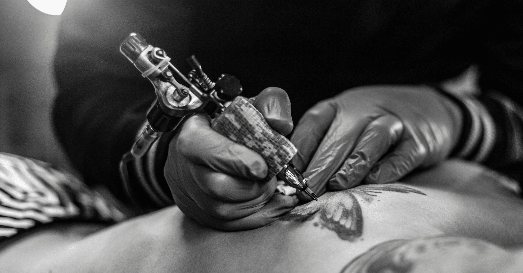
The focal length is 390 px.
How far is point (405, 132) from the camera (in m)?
0.379
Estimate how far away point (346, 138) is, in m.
0.348
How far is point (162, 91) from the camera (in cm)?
25.9
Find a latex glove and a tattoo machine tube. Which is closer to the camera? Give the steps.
Latex glove: pixel (374, 135), depth ≈ 34.9 cm
Tattoo machine tube: pixel (261, 141), depth ≈ 25.6 cm
Compare the depths: 25.6 < 34.9
Closer: tattoo machine tube
